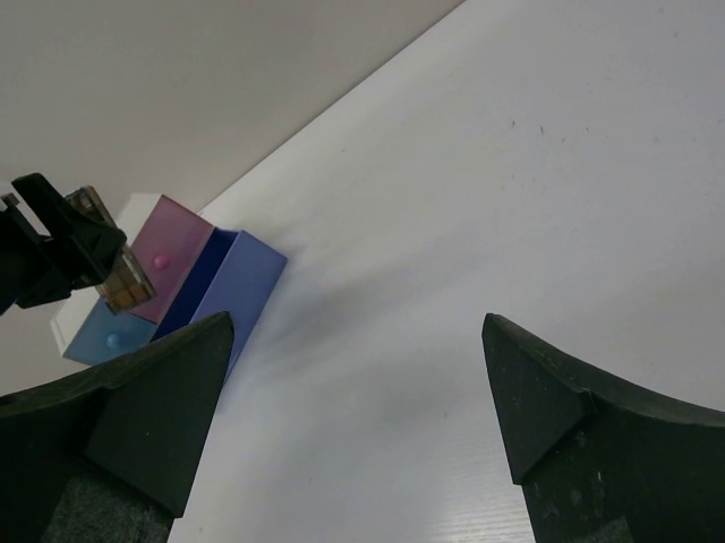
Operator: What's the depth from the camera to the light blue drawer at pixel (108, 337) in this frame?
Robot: The depth is 54.9cm.
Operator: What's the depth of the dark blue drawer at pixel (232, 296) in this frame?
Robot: The depth is 55.5cm.
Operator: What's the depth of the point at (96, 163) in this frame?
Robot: The depth is 85.3cm.
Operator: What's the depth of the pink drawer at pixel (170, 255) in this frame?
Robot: The depth is 58.2cm.
